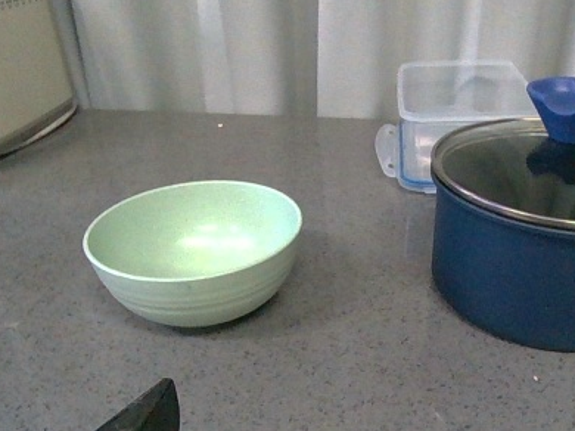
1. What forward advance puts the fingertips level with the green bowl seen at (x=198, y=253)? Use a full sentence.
The axial distance from the jaws to the green bowl seen at (x=198, y=253) is 297 millimetres.
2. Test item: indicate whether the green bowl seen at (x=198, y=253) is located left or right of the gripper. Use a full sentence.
The green bowl seen at (x=198, y=253) is positioned to the gripper's left.
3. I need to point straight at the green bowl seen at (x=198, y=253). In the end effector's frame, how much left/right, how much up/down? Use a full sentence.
To line the gripper up with the green bowl seen at (x=198, y=253) in its own frame, it should move 127 millimetres left and 137 millimetres down.
